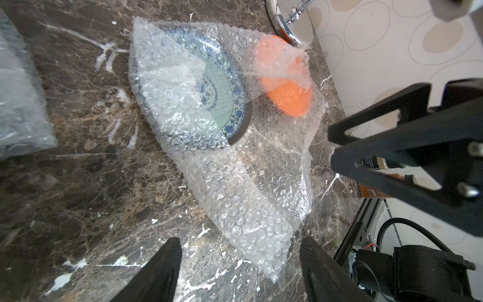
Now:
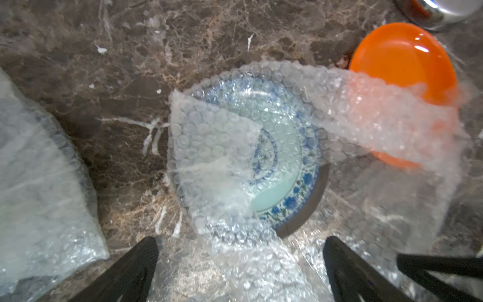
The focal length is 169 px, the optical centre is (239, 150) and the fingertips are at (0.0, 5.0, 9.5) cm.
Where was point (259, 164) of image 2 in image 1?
[204, 98]
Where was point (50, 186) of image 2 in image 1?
out of view
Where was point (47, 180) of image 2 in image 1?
out of view
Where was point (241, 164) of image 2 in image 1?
[194, 82]
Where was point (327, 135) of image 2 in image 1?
[248, 82]
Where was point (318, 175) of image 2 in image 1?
[245, 110]
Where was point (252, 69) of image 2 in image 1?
[197, 26]
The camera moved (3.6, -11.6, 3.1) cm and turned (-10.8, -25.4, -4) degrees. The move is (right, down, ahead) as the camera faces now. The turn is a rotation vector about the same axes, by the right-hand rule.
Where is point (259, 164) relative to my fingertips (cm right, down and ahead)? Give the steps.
Match in image 1: (204, 98)
Lens distortion: small
Without the rotation = (204, 98) rotated by (10.8, 25.4, 4) degrees = (286, 59)
Shift in y = 59 - 164 = -105 px
Pixels from centre = 59 - 150 = -91 px
Depth = (focal length * move down - pixels from centre * move ahead) / shift = (169 * (-11.6) - (-91) * 3.1) / (-105) = (-1960.4 - (-282.1)) / (-105) = -1678.3 / (-105) = 16.0 cm
Right of the camera = (x - centre x) * depth / focal length = (259 - 239) * 16.0 / 169 = 1.9 cm
Down from the camera = (y - centre y) * depth / focal length = (164 - 150) * 16.0 / 169 = 1.3 cm
From the fingertips = (right, down, depth) - fingertips = (1.9, 1.3, 16.0) - (0.0, 5.0, 9.5) = (1.9, -3.7, 6.5) cm
If I closed now, would that point be between the fingertips? no
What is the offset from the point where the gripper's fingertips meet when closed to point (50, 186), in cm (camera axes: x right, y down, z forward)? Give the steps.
Match in image 1: out of view, so can't triangulate
Depth: about 11.9 cm
Right of the camera = (x - centre x) * depth / focal length = (50 - 239) * 11.9 / 169 = -13.3 cm
Down from the camera = (y - centre y) * depth / focal length = (186 - 150) * 11.9 / 169 = 2.5 cm
From the fingertips = (right, down, depth) - fingertips = (-13.3, 2.5, 11.9) - (0.0, 5.0, 9.5) = (-13.3, -2.5, 2.4) cm
If I closed now, would that point be between the fingertips? no
